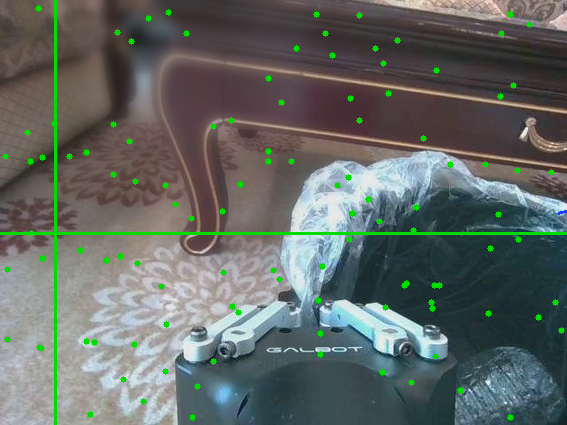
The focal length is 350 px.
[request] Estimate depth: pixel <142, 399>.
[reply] 49.8 centimeters
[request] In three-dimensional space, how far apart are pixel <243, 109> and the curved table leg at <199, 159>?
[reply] 12.8 centimeters
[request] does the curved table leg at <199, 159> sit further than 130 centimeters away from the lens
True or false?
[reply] False
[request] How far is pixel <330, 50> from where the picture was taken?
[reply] 50.8 centimeters
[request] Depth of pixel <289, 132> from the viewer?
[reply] 58.3 centimeters
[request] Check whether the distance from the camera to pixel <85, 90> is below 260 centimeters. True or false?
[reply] True
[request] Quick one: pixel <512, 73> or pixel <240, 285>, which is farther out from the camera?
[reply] Pixel <240, 285>
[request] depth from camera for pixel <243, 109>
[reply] 56.6 centimeters
